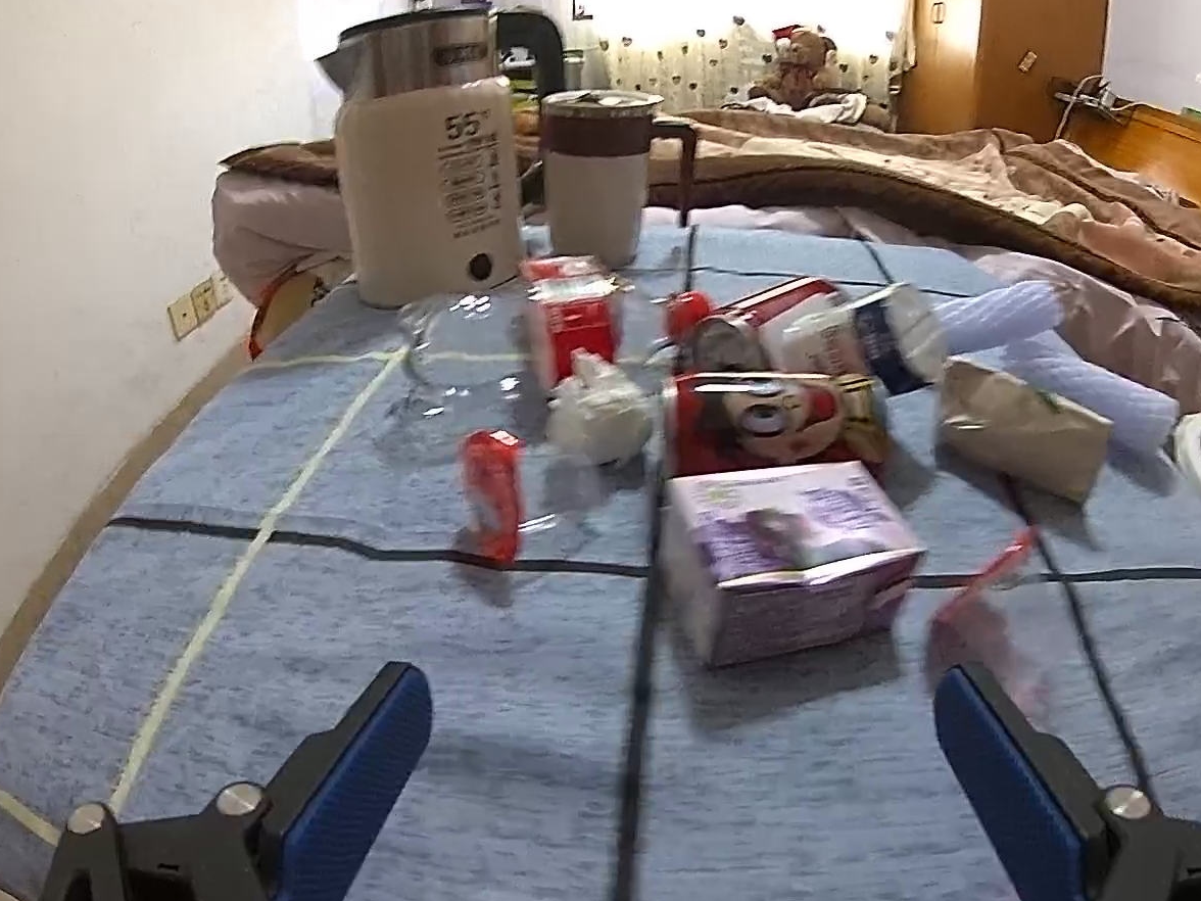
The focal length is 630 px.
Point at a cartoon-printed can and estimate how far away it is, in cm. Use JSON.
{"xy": [726, 423], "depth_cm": 22.5}
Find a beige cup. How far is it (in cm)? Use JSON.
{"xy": [595, 132], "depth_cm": 40.4}
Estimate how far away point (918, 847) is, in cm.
14.0
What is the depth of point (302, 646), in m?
0.18
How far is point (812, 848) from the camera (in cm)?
14.1
